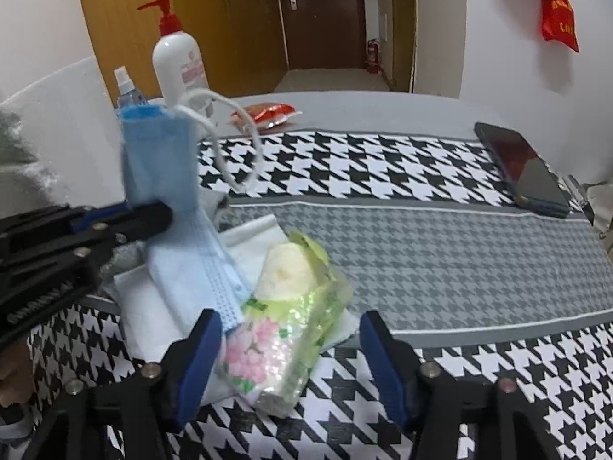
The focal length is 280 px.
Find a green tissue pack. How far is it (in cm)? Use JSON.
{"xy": [289, 329], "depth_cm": 12.0}
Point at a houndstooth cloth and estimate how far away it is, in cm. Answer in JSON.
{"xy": [450, 260], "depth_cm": 16.8}
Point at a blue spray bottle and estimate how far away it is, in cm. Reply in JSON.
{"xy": [128, 89], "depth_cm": 30.6}
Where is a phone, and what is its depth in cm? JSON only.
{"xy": [524, 172], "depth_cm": 20.7}
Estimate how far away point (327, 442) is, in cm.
10.8
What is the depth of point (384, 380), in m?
0.083
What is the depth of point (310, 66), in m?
3.186
